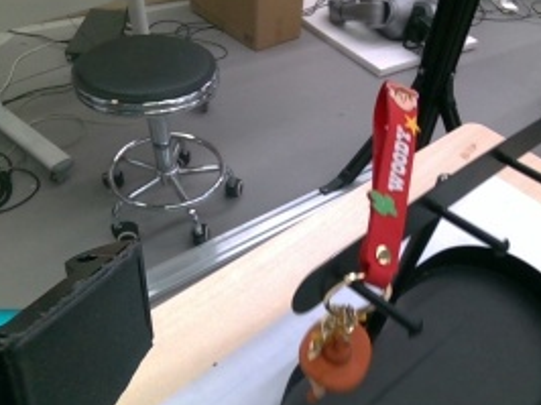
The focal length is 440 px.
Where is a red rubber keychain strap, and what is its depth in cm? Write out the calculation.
Position in the image: (395, 125)
Endpoints: (373, 183), (410, 187)
Size in the image = √((410 − 373)² + (187 − 183)²) = 37 px
Actual size ≈ 1.7 cm
Distance = focal length × actual size / size in the image = 440 × 1.7 / 37 = 20.2 cm
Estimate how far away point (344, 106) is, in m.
1.811
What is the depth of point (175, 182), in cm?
121.0
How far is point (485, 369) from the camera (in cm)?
36.2
